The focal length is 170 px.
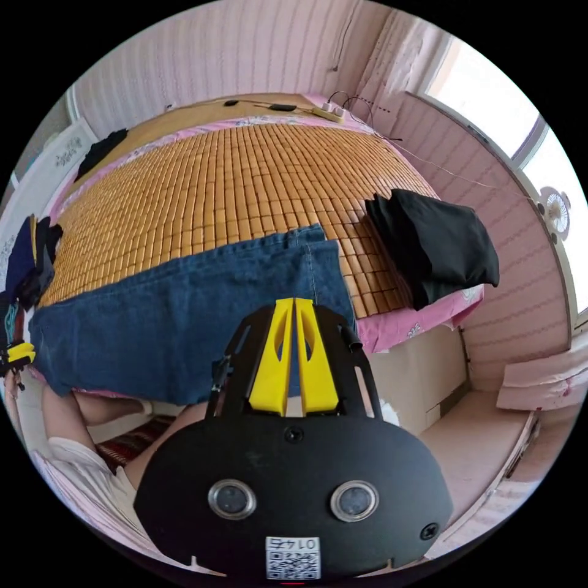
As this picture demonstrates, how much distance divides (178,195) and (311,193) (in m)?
0.380

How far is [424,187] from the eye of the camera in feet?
1.761

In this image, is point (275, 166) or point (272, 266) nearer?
point (272, 266)

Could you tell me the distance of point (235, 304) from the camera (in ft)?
0.971

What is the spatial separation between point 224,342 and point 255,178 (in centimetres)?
43.7

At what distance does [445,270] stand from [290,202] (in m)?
0.378

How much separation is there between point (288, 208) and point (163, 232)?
1.040ft

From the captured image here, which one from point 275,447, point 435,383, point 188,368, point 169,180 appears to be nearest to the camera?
point 275,447

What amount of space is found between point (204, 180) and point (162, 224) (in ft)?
0.592

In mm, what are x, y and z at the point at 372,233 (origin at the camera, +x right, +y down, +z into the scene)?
(190, -165, 384)

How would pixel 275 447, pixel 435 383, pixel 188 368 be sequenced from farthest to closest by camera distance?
pixel 435 383
pixel 188 368
pixel 275 447

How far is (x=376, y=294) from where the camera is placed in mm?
338

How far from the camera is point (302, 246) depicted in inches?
13.32

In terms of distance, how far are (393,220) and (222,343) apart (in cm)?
43.5

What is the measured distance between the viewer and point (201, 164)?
1.370ft

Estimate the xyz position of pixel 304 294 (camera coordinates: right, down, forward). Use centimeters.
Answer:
(1.6, -0.8, 31.1)

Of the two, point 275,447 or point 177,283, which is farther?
point 177,283

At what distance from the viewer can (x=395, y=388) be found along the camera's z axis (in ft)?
2.858

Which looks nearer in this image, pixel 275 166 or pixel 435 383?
pixel 275 166

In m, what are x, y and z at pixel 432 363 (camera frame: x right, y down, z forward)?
(0.966, 0.452, 0.944)

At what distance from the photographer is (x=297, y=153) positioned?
47.4 cm

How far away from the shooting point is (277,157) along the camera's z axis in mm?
455

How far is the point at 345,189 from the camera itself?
430mm
